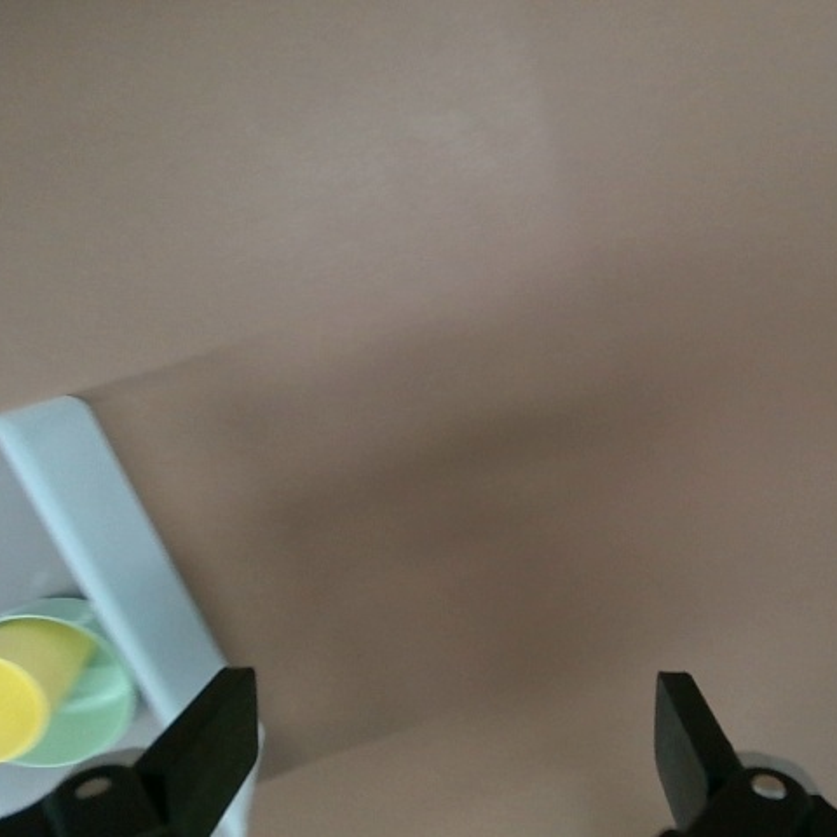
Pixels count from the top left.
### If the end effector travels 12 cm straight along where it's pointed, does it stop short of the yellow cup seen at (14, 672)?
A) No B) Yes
B

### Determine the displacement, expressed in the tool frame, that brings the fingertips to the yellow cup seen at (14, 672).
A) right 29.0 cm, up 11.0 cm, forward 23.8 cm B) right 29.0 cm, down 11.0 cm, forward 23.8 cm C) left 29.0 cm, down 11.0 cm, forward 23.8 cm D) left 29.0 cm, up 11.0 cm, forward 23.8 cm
C

